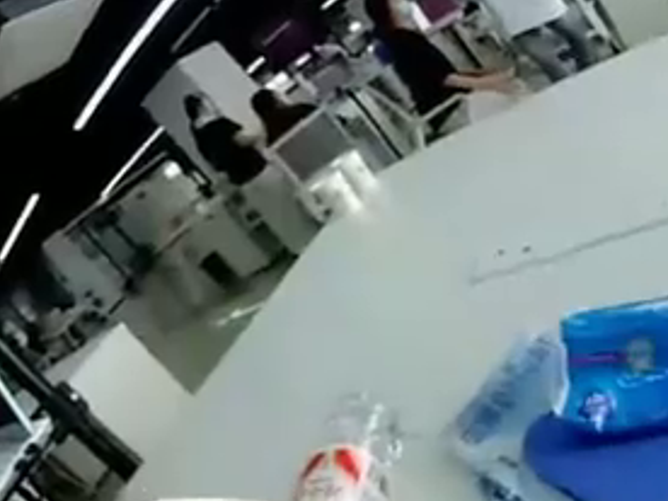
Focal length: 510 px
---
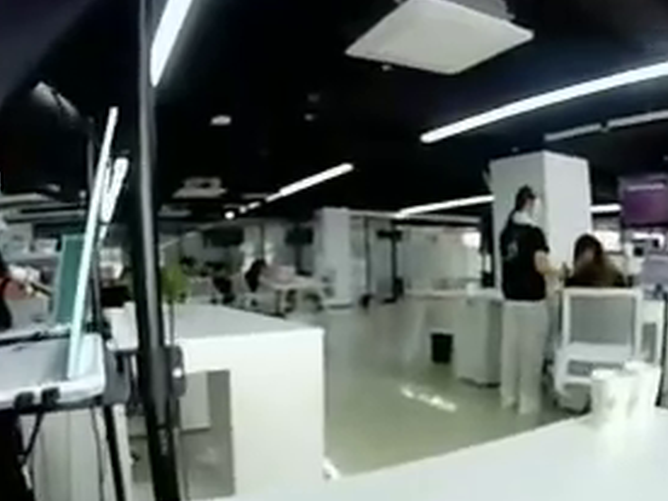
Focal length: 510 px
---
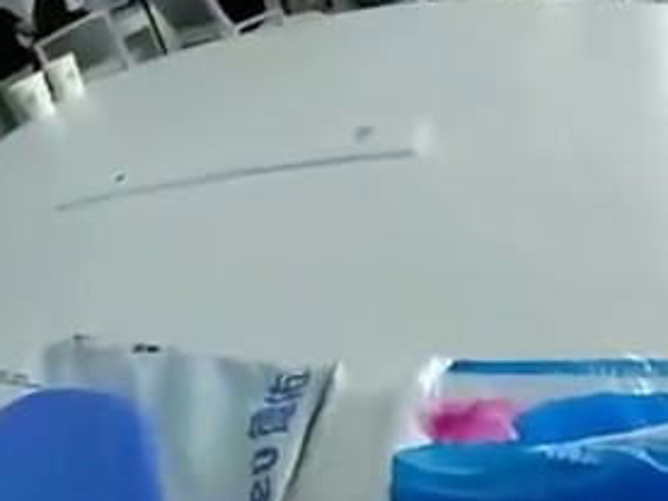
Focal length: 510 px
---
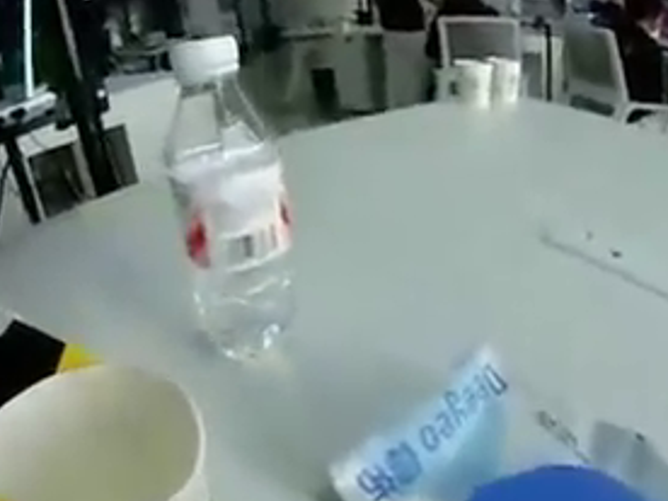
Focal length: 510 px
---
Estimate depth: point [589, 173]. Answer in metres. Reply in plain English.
It's roughly 0.57 m from the lens.
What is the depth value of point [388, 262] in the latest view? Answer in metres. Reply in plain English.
Depth: 0.38 m.
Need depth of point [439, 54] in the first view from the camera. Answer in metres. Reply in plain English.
About 2.57 m.
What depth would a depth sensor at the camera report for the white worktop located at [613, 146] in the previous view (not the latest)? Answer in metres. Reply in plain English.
That's 0.28 m.
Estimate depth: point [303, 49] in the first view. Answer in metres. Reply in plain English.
The depth is 3.52 m.
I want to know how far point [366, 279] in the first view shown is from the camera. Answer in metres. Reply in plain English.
Approximately 0.69 m.
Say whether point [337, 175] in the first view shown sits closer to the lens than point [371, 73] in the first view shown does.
yes
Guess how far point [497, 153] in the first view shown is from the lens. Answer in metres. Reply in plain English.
Estimated at 0.79 m.
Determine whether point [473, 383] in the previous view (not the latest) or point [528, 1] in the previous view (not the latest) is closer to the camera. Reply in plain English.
Looks like point [473, 383] in the previous view (not the latest).
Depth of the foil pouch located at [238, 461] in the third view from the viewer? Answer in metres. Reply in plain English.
That's 0.14 m.
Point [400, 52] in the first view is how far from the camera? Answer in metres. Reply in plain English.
Depth: 2.67 m.
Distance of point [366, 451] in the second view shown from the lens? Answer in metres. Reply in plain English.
The camera is 2.68 m from point [366, 451] in the second view shown.
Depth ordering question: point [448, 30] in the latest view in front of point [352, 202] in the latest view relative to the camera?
no
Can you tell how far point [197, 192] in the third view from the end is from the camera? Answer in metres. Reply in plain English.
Around 4.95 m.
